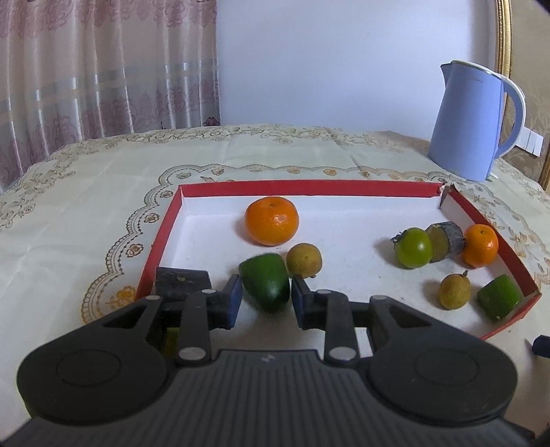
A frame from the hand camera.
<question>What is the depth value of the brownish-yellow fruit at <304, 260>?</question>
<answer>179 mm</answer>
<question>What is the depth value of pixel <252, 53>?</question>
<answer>1004 mm</answer>
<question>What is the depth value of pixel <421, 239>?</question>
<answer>188 mm</answer>
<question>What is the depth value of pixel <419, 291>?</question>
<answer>179 mm</answer>
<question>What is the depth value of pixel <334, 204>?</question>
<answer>264 mm</answer>
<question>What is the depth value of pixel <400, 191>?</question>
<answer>268 mm</answer>
